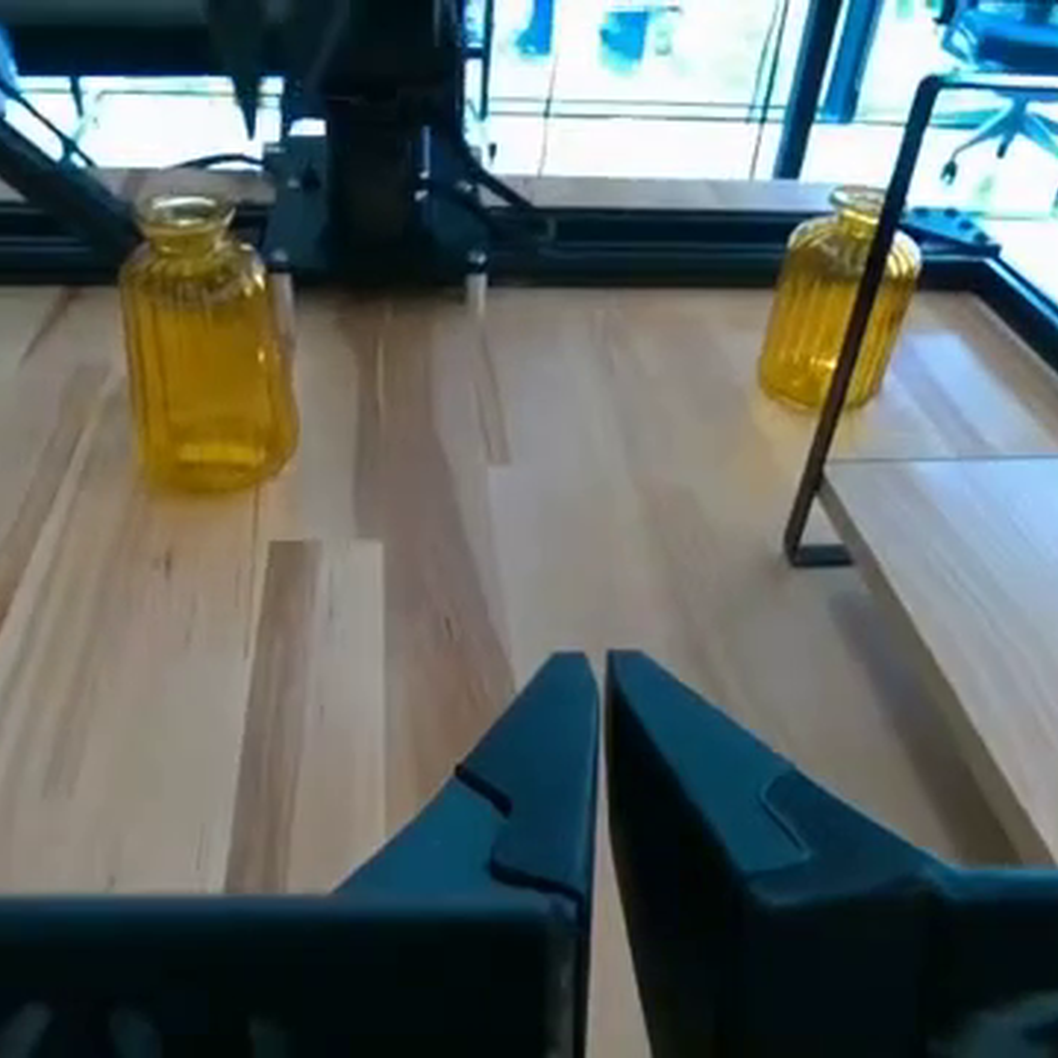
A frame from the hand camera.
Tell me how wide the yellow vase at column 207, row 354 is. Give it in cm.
~5.9 centimetres

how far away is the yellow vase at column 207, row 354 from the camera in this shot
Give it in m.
~0.366 metres

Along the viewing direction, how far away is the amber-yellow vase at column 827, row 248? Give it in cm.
~43.5 centimetres

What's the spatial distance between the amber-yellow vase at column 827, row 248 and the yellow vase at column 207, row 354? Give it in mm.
~277 millimetres

